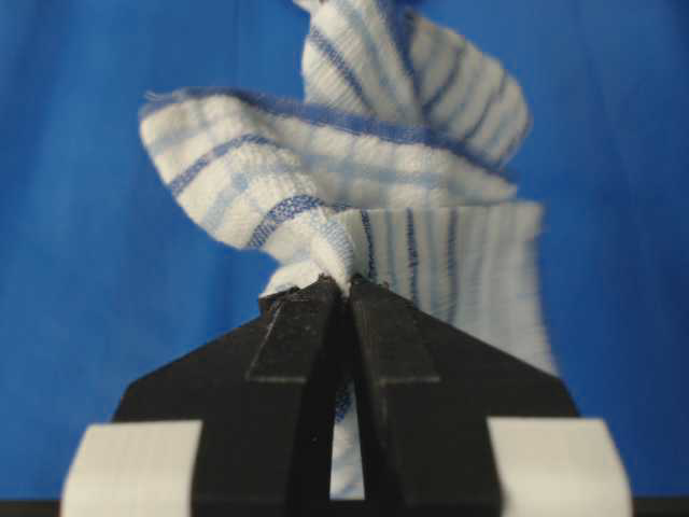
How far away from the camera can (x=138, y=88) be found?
16.29 inches

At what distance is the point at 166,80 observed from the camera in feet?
1.36
